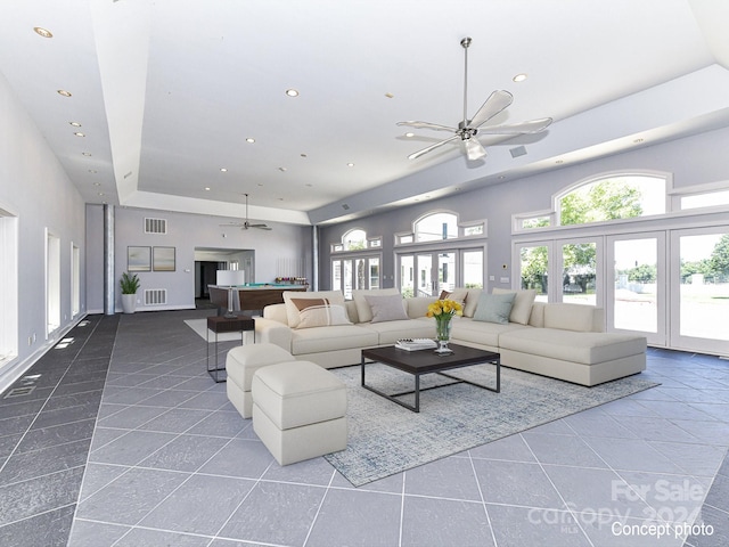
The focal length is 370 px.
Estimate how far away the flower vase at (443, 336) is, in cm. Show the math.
Endpoints: (443, 317), (442, 354)
True size ~ 37.0 cm
Size in pixels = sqrt((443 - 442)**2 + (354 - 317)**2) = 37 px
Depth = focal length * true size / size in pixels = 370 * 37.0 / 37 = 370.0 cm
